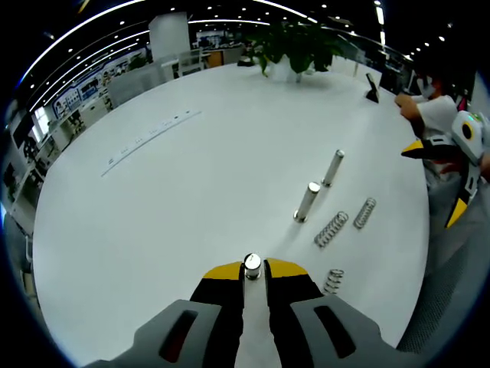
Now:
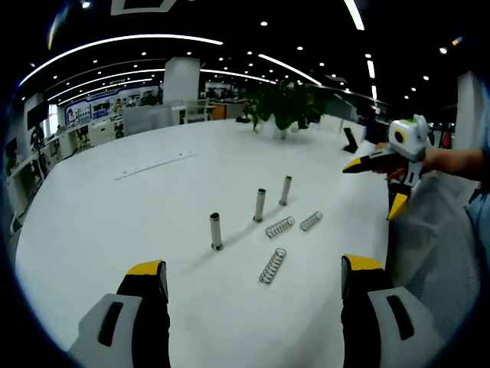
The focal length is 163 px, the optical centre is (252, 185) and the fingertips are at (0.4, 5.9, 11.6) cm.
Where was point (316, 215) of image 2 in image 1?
[369, 204]
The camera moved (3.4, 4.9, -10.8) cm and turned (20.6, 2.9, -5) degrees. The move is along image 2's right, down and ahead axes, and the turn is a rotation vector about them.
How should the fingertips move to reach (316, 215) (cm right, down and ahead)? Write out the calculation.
In image 1: (369, 204)
Lens distortion: large, but it has little effect on this depth
Without the rotation = (369, 204) rotated by (-20.6, -2.9, 5) degrees = (366, 278)
Disparity in y = 278 − 215 = 63 px
Pixels from centre = 278 − 185 = 93 px
Depth = (focal length × move down − pixels from centre × move ahead) / disparity = (163 × 4.9 − 93 × (-10.8)) / 63 = (798.7 − (-1004.4)) / 63 = 1803.1 / 63 = 28.6 cm
Right of the camera ≈ 12.0 cm
Down from the camera ≈ 5.6 cm
From the fingertips = (right, down, depth) − fingertips = (12.0, 5.6, 28.6) − (0.4, 5.9, 11.6) = (11.6, -0.3, 17.0) cm
Would closing now pinch that exact spot? no
